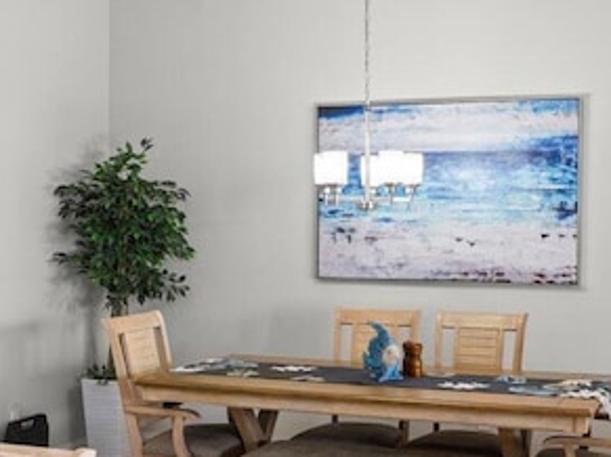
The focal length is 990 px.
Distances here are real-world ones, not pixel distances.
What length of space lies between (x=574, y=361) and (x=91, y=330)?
285 cm

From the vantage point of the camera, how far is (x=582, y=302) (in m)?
5.01

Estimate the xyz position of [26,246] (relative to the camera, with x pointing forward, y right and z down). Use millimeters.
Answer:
(5499, -1489, 94)

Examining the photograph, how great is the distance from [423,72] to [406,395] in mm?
2178

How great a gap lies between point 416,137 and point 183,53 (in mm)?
1567

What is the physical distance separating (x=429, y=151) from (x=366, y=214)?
50 cm

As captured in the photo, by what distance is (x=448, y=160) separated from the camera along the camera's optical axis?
5.26 meters

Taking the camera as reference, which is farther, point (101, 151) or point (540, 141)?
point (101, 151)

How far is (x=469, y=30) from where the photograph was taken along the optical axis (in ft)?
17.2

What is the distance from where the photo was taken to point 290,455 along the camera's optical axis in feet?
13.1

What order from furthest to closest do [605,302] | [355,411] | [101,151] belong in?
[101,151] → [605,302] → [355,411]

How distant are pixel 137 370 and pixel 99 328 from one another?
61.8 inches

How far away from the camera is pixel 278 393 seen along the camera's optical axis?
3930 mm

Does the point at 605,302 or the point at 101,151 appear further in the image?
the point at 101,151

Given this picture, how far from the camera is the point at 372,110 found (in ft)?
18.0

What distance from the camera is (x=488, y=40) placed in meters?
5.19

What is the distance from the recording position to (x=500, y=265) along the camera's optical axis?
16.9ft

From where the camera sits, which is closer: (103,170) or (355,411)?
(355,411)

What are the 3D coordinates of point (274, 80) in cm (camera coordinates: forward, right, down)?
(574, -18, -85)

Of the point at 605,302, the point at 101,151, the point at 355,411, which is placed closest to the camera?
the point at 355,411

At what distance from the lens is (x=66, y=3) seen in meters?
5.83

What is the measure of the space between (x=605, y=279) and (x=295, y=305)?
1750 mm

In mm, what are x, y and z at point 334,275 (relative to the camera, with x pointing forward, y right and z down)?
(5555, 168, 263)
